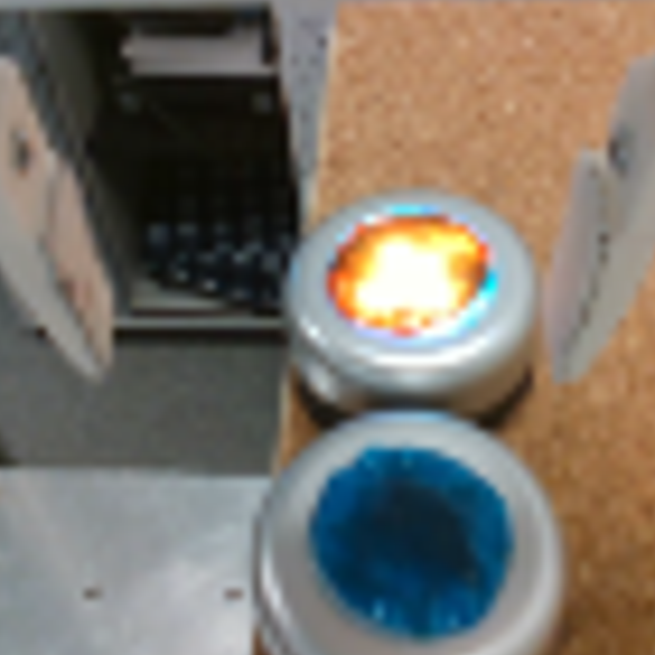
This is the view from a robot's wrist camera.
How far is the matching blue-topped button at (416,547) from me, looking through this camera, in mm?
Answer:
204 mm
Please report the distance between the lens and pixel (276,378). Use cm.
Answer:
173.5 cm
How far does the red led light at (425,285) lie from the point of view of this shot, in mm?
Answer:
254 mm
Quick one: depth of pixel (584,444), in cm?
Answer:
26.7 cm
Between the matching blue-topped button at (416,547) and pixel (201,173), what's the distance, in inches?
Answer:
67.6 in
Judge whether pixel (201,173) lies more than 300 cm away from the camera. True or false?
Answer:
false
